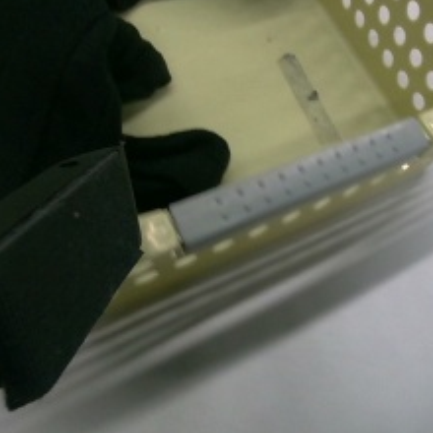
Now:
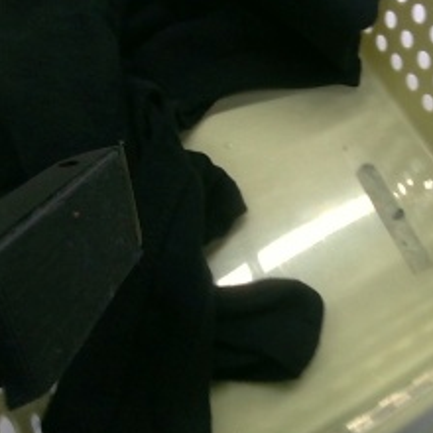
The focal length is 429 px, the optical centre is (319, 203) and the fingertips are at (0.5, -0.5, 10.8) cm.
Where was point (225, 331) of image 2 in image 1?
[141, 165]
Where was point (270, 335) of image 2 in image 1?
[177, 166]
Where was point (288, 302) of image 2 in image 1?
[197, 145]
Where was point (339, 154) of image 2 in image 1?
[263, 44]
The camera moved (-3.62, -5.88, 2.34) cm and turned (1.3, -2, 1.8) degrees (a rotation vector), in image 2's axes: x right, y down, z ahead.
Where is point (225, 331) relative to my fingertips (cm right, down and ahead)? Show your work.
Same point in image 1: (141, 165)
Lens distortion: small
With the camera's turn undone = (141, 165) rotated by (-1.3, 2, -1.8) degrees = (158, 181)
Shift in y = 181 - 331 = -150 px
Pixels from centre = 181 - 203 = -22 px
Depth = (focal length × move down - pixels from centre × move ahead) / shift = (429 × (-5.88) - (-22) × 2.34) / (-150) = (-2522.52 - (-51.48)) / (-150) = -2471.04 / (-150) = 16.5 cm
Right of the camera = (x - centre x) × depth / focal length = (225 - 319) × 16.5 / 429 = -3.6 cm
Down from the camera = (y - centre y) × depth / focal length = (331 - 203) × 16.5 / 429 = 4.9 cm
From the fingertips = (right, down, depth) - fingertips = (-3.6, 4.9, 16.5) - (0.5, -0.5, 10.8) = (-4.1, 5.4, 5.7) cm
Between the fingers? no
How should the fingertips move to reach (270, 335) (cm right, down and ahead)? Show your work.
Same point in image 1: (177, 166)
Lens distortion: small
With the camera's turn undone = (177, 166) rotated by (-1.3, 2, -1.8) degrees = (193, 180)
Shift in y = 180 - 335 = -155 px
Pixels from centre = 180 - 203 = -23 px
Depth = (focal length × move down - pixels from centre × move ahead) / shift = (429 × (-5.88) - (-23) × 2.34) / (-155) = (-2522.52 - (-53.82)) / (-155) = -2468.7 / (-155) = 15.9 cm
Right of the camera = (x - centre x) × depth / focal length = (270 - 319) × 15.9 / 429 = -1.8 cm
Down from the camera = (y - centre y) × depth / focal length = (335 - 203) × 15.9 / 429 = 4.9 cm
From the fingertips = (right, down, depth) - fingertips = (-1.8, 4.9, 15.9) - (0.5, -0.5, 10.8) = (-2.3, 5.4, 5.1) cm
Between the fingers? no
